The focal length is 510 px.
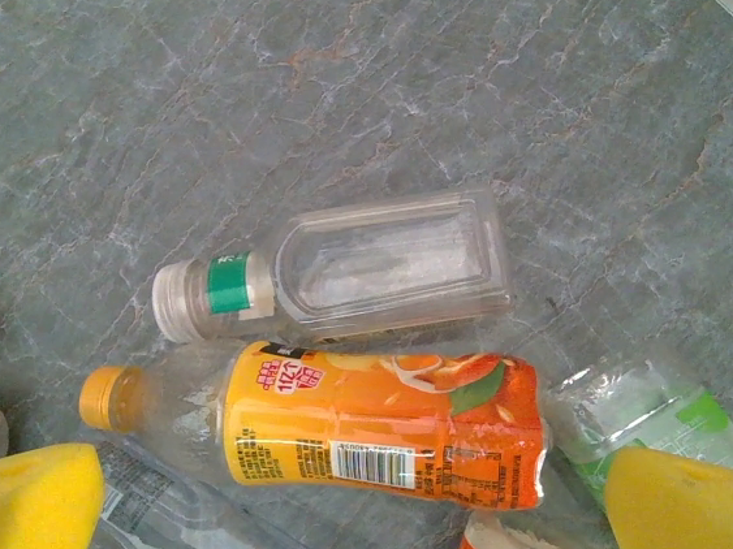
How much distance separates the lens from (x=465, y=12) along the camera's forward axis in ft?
0.99

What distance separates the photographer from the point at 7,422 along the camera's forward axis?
28.2cm

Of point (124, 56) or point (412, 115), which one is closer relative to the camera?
point (412, 115)

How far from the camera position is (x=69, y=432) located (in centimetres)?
27.5

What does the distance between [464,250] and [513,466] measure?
0.09 meters

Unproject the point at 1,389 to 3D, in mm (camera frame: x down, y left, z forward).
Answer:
(67, 212, 287)

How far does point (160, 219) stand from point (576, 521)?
0.884 feet

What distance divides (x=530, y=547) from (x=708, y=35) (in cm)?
27.5

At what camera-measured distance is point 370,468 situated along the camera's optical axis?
197 mm

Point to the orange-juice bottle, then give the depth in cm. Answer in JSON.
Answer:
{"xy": [379, 424], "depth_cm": 19.5}

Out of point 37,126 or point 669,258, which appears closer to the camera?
point 669,258

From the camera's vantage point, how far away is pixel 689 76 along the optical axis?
0.27 metres

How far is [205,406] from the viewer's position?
0.684 ft

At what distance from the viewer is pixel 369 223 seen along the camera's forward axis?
0.22 metres

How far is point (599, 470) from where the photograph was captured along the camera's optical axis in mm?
189

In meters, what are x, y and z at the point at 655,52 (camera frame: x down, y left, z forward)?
(-0.120, -0.157, 0.278)

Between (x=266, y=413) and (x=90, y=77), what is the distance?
26.7 centimetres

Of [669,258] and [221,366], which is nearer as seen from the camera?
[221,366]
